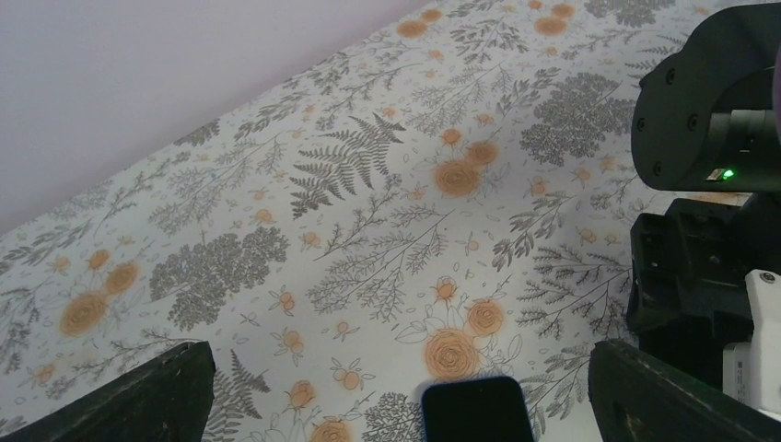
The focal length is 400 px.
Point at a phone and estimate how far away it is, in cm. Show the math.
Location: (472, 409)
Edges: (422, 409), (526, 409)
Size in pixels = 526 - 422 = 104 px
Real size ≈ 7.0 cm
Depth = focal length * real size / size in pixels = 400 * 7.0 / 104 = 26.9 cm
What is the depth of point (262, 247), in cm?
37.3
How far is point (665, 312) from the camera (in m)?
0.23
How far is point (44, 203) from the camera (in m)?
0.43
